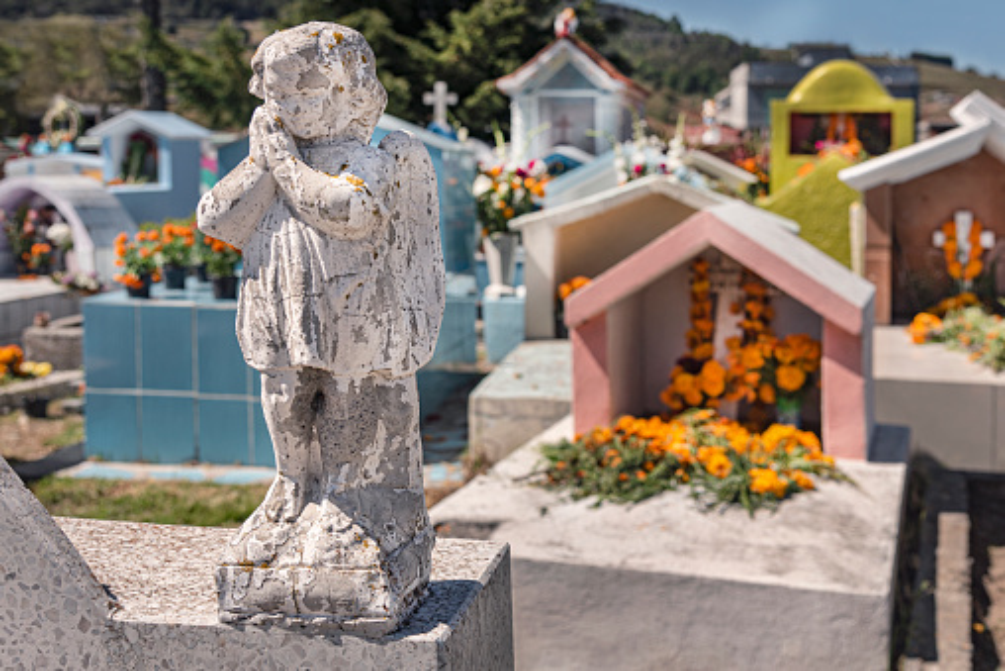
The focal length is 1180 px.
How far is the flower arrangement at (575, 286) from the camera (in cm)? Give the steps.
Edge pixels: (558, 298), (588, 277)
Real size ≈ 30.6 cm
Apparent size = √((588 - 558)² + (298 - 277)²) = 37 px
Distance = focal length × real size / apparent size = 1180 × 30.6 / 37 = 975.9 cm
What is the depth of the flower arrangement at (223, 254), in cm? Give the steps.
Edge pixels: (214, 238), (214, 278)
Real size ≈ 29.3 cm
Apparent size = 278 - 238 = 40 px
Distance = focal length × real size / apparent size = 1180 × 29.3 / 40 = 864.4 cm
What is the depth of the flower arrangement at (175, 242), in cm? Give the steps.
Edge pixels: (178, 221), (178, 266)
Real size ≈ 35.7 cm
Apparent size = 266 - 221 = 45 px
Distance = focal length × real size / apparent size = 1180 × 35.7 / 45 = 936.1 cm
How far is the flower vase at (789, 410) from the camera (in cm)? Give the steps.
Edge pixels: (787, 397), (787, 425)
Real size ≈ 15.7 cm
Apparent size = 425 - 397 = 28 px
Distance = focal length × real size / apparent size = 1180 × 15.7 / 28 = 661.6 cm
